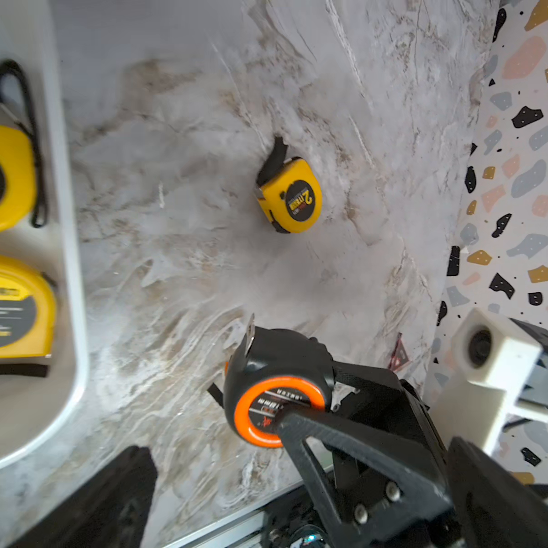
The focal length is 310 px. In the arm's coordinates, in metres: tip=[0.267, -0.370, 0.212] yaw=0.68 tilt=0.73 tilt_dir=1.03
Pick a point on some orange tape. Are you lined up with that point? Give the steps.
Orange tape: at (273, 375)
Spot straight below the gripper: (139, 306)
Gap right in the image ≈ 0.020 m
Gap up in the image ≈ 0.002 m
Image right, in the arm's axes = (cos(yaw), sin(yaw)) = (cos(0.68), sin(0.68)) = (0.778, 0.629)
Image up, in the arm's axes = (-sin(yaw), cos(yaw)) = (-0.629, 0.778)
Move = gap right × image right + gap up × image up = 0.020 × (0.778, 0.629) + 0.002 × (-0.629, 0.778) = (0.014, 0.014) m
Goal = tip + move = (0.267, -0.370) + (0.014, 0.014) = (0.281, -0.356) m
Distance to move = √(0.014² + 0.014²) = 0.01980 m
Lined up (within 0.02 m)? 0.01980 < 0.02, so yes
